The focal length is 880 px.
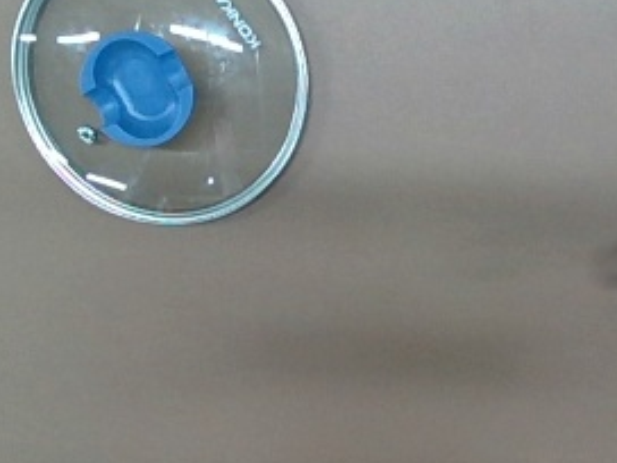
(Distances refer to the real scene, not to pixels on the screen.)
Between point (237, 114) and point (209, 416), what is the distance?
0.654 ft

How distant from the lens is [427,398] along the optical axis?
0.565 m

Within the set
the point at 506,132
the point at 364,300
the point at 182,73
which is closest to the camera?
the point at 182,73

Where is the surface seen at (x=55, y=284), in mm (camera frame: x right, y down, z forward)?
(-157, 34, 577)

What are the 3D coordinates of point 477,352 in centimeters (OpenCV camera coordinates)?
(10.9, 7.8, 55.3)

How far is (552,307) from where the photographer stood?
0.540 meters

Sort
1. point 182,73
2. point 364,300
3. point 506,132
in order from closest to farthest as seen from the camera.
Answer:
point 182,73
point 506,132
point 364,300

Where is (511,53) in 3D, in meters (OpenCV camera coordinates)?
(0.119, -0.104, 0.508)

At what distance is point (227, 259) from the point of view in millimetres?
559

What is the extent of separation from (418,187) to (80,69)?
210 millimetres

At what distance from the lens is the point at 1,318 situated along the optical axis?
23.12 inches

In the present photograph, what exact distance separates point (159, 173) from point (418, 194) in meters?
0.156

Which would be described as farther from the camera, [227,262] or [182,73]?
[227,262]

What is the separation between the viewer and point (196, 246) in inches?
22.04

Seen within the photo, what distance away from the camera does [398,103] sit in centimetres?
52.4

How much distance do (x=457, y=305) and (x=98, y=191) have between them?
0.230 meters

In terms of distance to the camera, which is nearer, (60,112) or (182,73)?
(182,73)

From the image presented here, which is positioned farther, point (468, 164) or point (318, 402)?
point (318, 402)

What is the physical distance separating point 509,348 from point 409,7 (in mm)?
219

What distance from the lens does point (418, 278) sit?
54.7 cm

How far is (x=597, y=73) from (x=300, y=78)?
174 millimetres

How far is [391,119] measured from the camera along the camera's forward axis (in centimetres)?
52.6

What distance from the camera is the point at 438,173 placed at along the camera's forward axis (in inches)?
20.88
